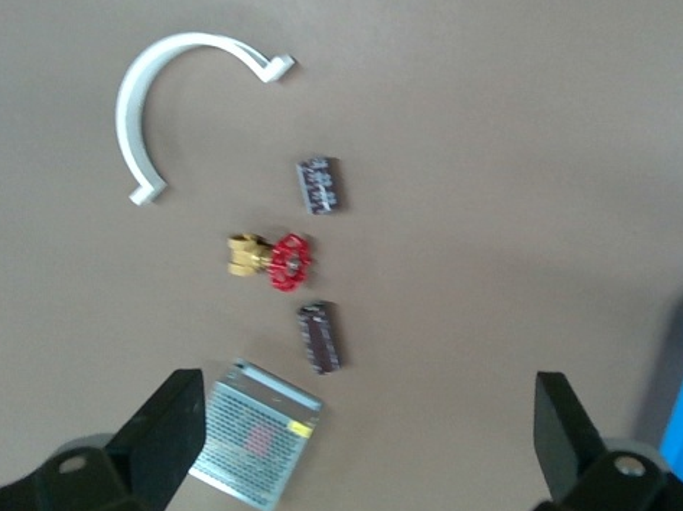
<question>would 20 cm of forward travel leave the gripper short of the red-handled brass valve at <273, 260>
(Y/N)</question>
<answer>Y</answer>
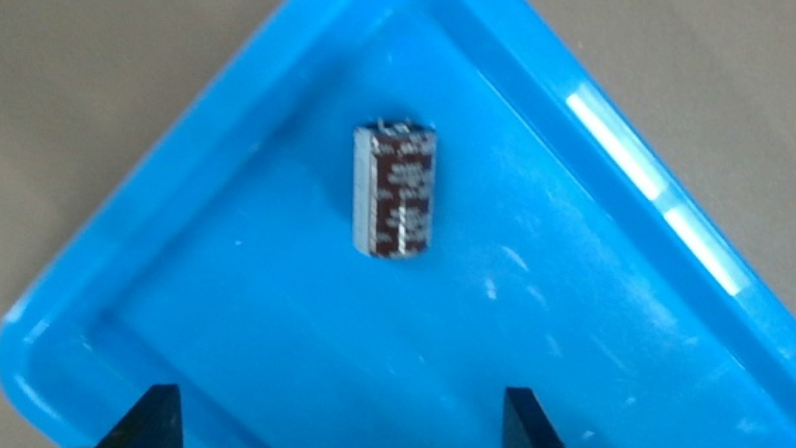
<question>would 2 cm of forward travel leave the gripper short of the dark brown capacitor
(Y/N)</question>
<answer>Y</answer>
